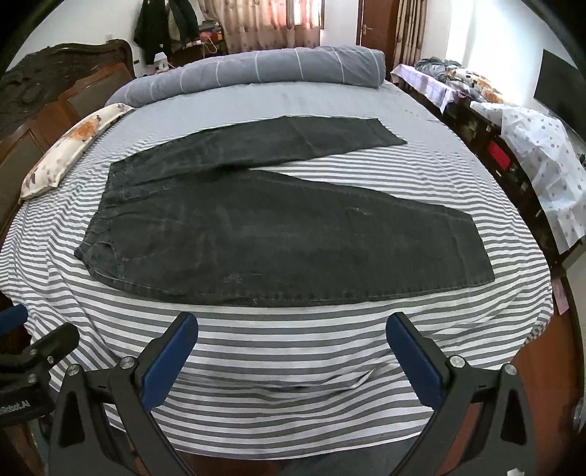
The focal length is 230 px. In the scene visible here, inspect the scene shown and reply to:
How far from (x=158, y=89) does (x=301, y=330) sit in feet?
4.144

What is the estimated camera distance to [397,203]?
1.192 feet

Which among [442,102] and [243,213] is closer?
[243,213]

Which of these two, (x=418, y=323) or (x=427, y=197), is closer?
(x=418, y=323)

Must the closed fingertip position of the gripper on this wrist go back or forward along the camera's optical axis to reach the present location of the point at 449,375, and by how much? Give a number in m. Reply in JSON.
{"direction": "back", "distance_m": 0.072}

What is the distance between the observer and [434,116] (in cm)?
71.0

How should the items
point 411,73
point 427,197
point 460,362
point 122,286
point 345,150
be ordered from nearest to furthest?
point 460,362 → point 122,286 → point 427,197 → point 345,150 → point 411,73

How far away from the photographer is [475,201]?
0.377 m

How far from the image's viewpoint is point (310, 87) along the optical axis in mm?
771

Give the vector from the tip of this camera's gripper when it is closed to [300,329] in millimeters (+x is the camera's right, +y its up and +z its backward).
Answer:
(10, -63, -133)

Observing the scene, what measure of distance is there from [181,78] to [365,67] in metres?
0.896

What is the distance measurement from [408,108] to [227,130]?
2.437ft

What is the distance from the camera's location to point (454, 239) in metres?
0.320

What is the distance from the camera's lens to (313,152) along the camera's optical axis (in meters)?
0.443

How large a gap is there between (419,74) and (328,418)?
2.720 metres

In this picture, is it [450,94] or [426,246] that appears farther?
[450,94]

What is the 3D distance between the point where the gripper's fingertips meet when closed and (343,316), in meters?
0.161

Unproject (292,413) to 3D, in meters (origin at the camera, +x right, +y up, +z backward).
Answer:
(0.000, -0.191, -0.208)

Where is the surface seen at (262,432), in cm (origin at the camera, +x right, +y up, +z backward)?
(-3.3, -20.8, -18.9)

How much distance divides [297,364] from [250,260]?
14.9 cm

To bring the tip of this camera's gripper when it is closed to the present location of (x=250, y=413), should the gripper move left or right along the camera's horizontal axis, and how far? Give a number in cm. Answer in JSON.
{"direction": "left", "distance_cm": 4.9}

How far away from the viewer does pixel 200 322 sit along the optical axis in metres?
0.265

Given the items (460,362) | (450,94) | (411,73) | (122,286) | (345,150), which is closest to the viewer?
(460,362)

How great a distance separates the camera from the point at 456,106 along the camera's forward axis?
1.209m

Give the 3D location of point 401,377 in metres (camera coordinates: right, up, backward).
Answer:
(0.130, -0.153, -0.210)

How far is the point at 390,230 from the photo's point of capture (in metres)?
0.330

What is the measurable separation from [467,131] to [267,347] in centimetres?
205.9
